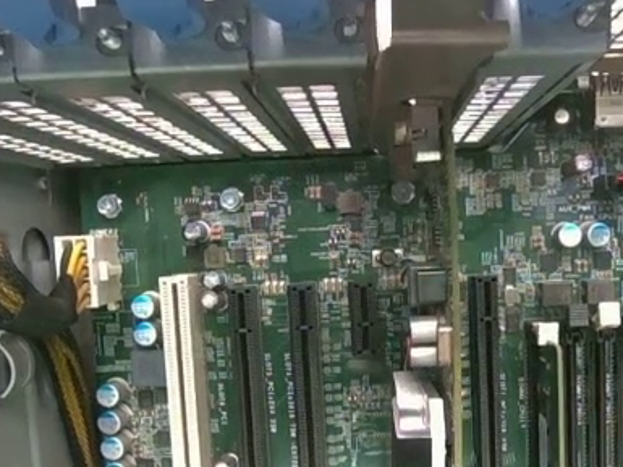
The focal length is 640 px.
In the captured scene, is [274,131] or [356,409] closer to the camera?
[274,131]

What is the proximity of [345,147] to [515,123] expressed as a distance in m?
0.055

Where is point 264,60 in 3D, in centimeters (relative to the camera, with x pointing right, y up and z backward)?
(-0.8, 3.0, -11.4)

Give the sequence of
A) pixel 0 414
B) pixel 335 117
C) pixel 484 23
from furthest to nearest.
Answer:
pixel 0 414 > pixel 335 117 > pixel 484 23

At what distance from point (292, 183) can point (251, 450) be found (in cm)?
9.3

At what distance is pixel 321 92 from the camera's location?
0.135 meters

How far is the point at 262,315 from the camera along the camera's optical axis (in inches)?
8.74

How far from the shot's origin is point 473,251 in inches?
8.47

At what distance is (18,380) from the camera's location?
186mm

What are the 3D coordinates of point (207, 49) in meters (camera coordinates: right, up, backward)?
(-0.017, 0.031, -0.115)

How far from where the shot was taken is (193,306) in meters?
0.216

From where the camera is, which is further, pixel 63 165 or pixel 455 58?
pixel 63 165

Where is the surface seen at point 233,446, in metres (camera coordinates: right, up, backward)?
(-0.027, -0.075, -0.221)

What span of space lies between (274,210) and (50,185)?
0.241 feet

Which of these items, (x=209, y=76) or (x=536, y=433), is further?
(x=536, y=433)

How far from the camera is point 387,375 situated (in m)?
0.217

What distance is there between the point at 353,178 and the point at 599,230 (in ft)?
0.282

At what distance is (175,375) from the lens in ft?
0.700

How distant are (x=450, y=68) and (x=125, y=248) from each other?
0.483ft

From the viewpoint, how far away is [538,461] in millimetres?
209

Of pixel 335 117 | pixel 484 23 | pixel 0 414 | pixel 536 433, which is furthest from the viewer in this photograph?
pixel 536 433

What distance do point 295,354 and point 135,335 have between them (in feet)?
0.177

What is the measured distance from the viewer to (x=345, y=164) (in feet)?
0.724
